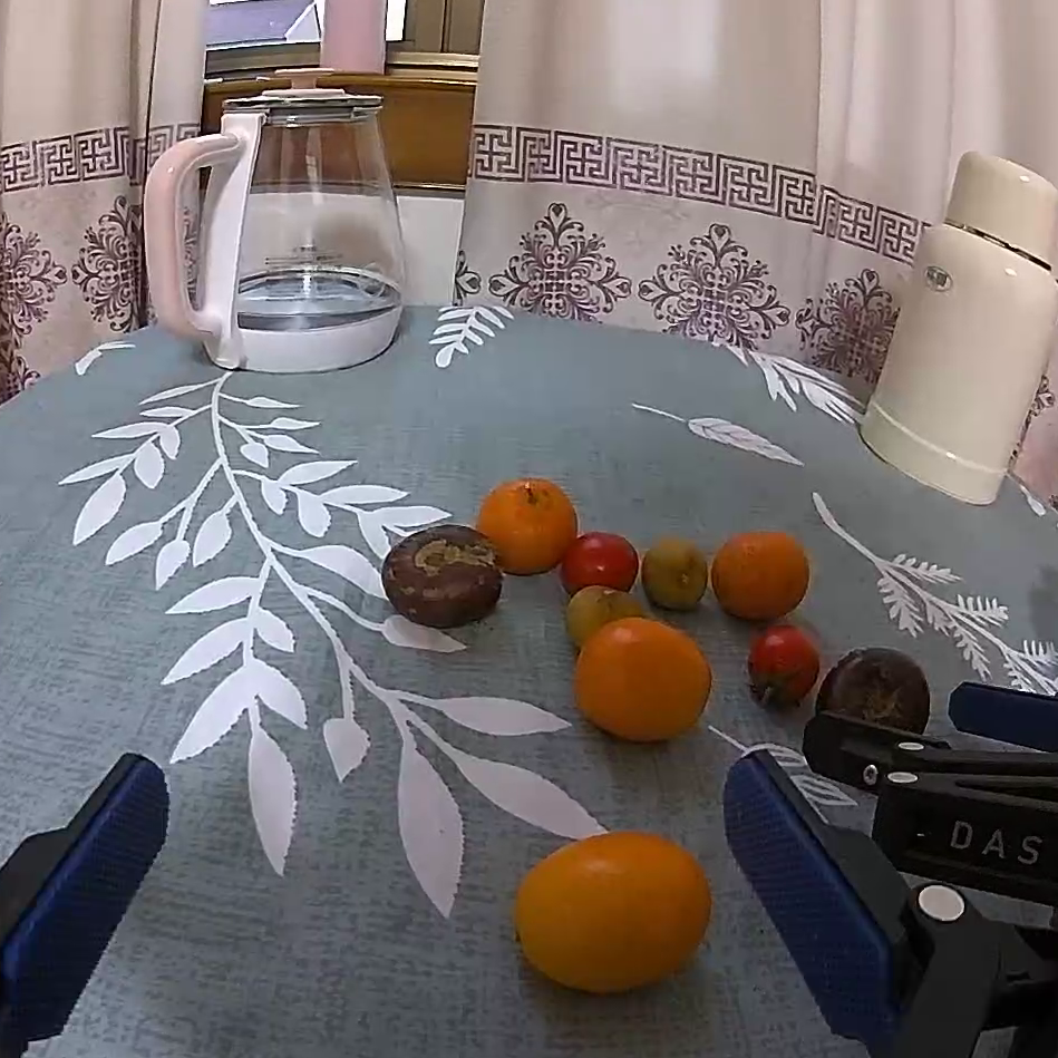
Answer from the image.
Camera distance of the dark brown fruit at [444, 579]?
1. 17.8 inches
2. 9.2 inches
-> 2
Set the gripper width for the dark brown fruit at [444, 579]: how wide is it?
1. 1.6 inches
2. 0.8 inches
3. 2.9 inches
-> 1
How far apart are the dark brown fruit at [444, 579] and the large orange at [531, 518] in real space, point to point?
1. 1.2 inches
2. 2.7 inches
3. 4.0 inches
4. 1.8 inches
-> 4
